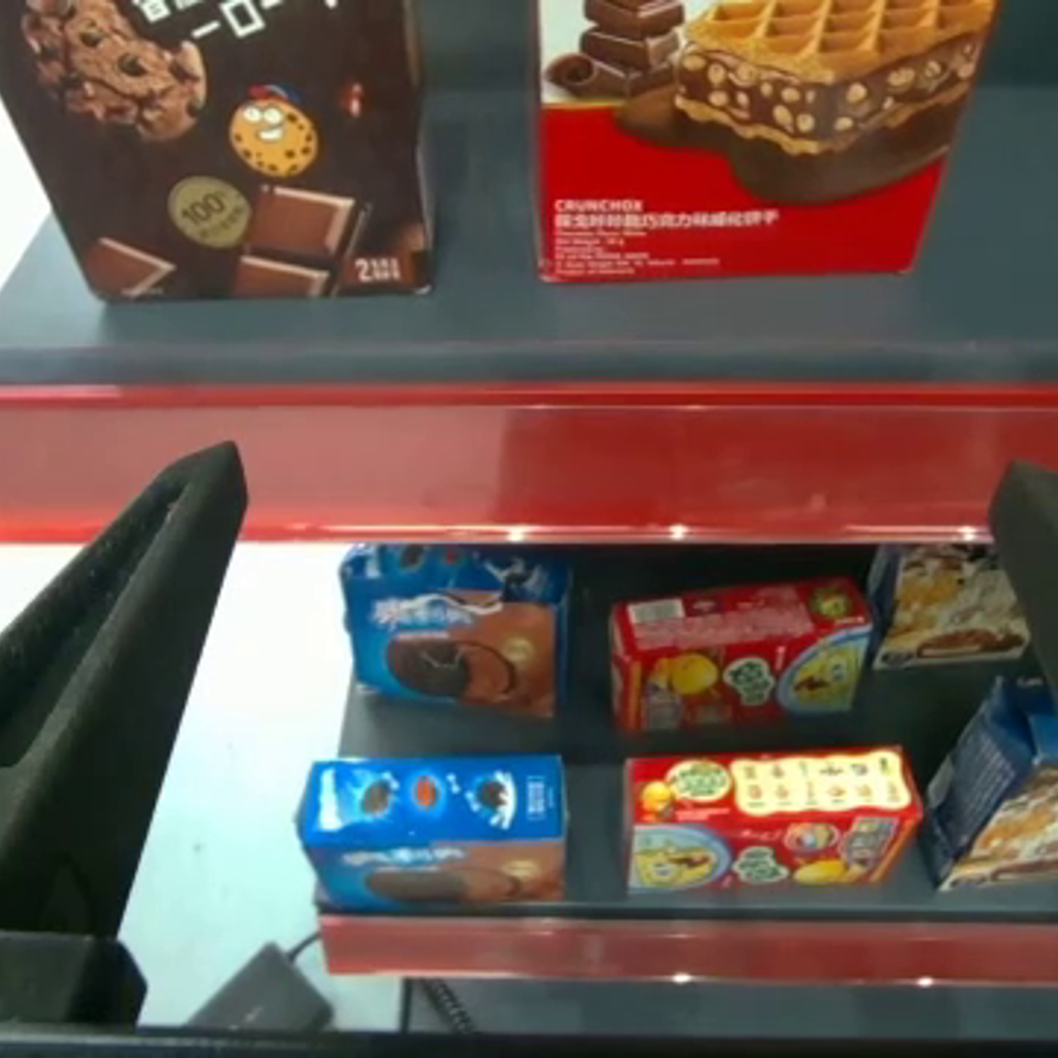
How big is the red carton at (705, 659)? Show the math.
Physical span ≈ 15.1 cm
Edge pixels: (612, 668), (869, 644)
Span in the image = √((869 - 612)² + (668 - 644)²) = 258 px
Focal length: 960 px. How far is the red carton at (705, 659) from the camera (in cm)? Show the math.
Distance = focal length · physical span / span in the image = 960 · 15.1 / 258 = 56.2 cm
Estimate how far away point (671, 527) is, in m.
0.242
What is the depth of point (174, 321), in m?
0.238
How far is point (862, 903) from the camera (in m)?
0.515
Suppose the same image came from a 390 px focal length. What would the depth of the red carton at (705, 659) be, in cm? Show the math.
Distance = focal length · physical span / span in the image = 390 · 15.1 / 258 = 22.8 cm
